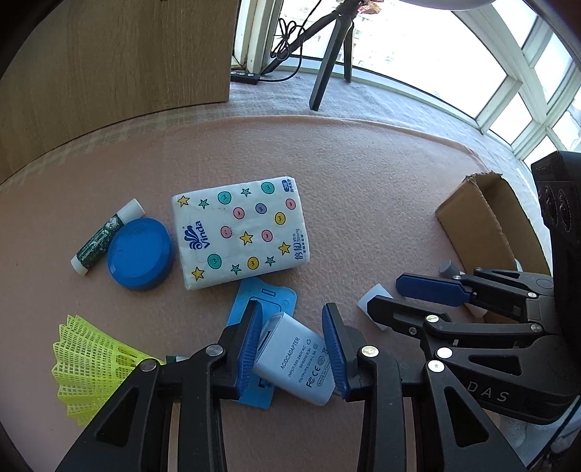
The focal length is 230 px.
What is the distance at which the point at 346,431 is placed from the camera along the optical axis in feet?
0.334

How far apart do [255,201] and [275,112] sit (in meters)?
0.184

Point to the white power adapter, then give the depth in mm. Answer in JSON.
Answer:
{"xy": [296, 359], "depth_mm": 99}

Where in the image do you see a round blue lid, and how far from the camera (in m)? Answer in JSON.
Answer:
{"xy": [139, 253], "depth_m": 0.120}

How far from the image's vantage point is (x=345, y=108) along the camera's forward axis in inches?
11.78

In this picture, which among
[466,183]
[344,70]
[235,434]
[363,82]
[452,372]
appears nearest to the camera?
[452,372]

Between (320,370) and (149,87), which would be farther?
(149,87)

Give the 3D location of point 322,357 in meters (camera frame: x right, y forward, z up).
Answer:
(0.016, 0.104, -0.063)

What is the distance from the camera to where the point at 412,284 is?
14.9cm

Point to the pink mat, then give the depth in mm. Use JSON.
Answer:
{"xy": [364, 203], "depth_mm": 197}

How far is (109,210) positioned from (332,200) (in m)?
0.193

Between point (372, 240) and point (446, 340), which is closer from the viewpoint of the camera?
point (446, 340)

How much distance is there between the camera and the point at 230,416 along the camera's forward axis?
0.097 m

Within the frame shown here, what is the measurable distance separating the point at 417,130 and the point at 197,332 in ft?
1.372

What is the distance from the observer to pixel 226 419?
3.76 inches

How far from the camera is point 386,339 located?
13.9 cm

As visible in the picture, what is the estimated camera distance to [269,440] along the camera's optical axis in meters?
0.093

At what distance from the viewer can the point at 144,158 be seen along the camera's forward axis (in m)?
0.174

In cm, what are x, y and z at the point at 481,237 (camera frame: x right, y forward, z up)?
(18.7, 16.2, 0.2)

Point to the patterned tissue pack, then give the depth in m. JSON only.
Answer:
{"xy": [239, 231], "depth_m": 0.119}

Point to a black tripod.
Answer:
(327, 53)

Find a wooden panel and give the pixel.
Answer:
(115, 61)

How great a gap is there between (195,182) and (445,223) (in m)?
0.251
